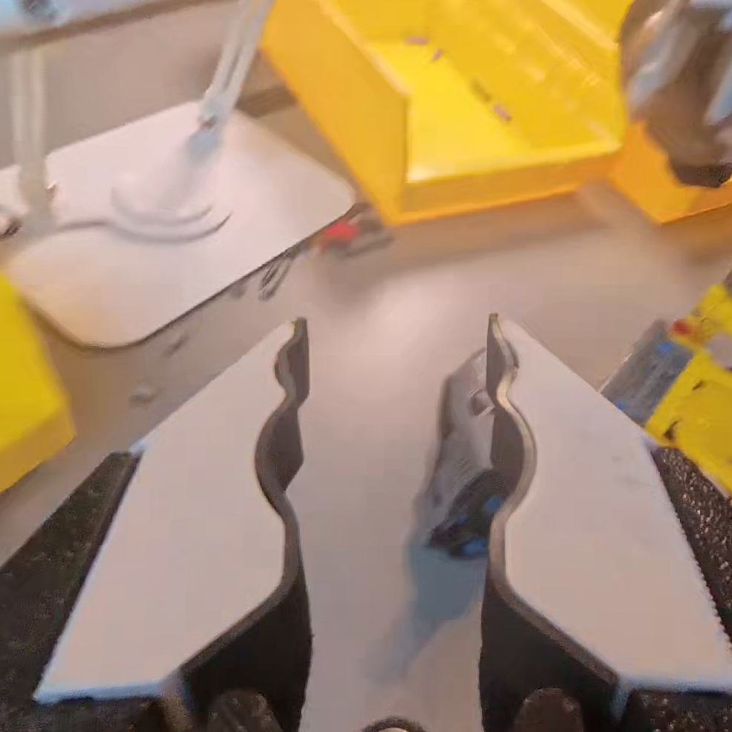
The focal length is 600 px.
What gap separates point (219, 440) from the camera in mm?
98

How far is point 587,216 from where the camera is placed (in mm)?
492

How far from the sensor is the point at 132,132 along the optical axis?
457 mm

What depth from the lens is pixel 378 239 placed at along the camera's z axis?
0.431m

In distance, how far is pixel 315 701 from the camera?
24.2cm

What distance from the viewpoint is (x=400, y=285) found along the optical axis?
16.01 inches

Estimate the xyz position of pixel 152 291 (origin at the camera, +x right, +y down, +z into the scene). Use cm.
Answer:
(-12.4, -4.3, 36.6)

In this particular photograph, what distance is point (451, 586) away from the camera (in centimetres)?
28.0

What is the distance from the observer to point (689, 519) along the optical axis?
78mm

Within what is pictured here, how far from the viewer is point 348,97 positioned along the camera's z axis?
43.7 centimetres
